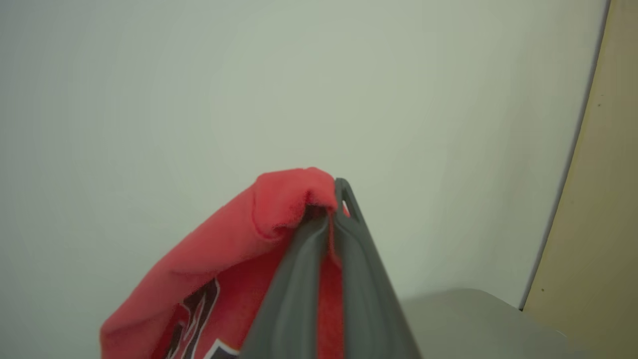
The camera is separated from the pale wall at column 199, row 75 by 395 mm.
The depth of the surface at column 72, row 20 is 310 mm.
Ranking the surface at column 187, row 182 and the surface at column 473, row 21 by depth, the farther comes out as the surface at column 473, row 21.
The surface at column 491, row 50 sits 590 mm from the camera.
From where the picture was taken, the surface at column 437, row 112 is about 583 mm away.
